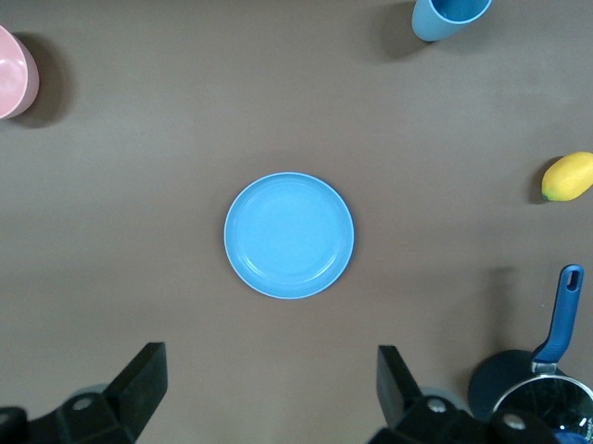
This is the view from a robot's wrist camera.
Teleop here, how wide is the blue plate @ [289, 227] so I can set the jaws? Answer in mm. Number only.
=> 196
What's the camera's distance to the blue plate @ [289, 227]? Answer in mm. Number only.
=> 558
